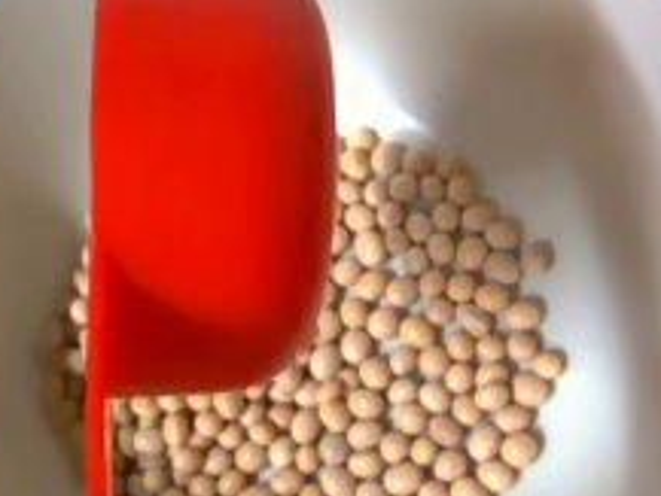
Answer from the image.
Q: What depth would a depth sensor at the camera report for the beans at pixel x=406, y=406?
A: 0.219 metres
Q: Determine whether the red scoop at pixel x=211, y=144 or the point at x=409, y=278 is closer to the camera.
A: the red scoop at pixel x=211, y=144
Q: Which has the larger distance to the camera, the point at x=159, y=53 or the white bowl at pixel x=650, y=83?
A: the white bowl at pixel x=650, y=83
Q: Which object has the greater depth, the point at x=217, y=269 or the point at x=440, y=296?
A: the point at x=440, y=296
Q: Taking the point at x=162, y=41 as the reference, how far behind it is the point at x=62, y=494 in depth?
A: 0.116 metres
Q: What depth would a depth sensor at the camera report for the point at x=574, y=305?
A: 0.218 metres
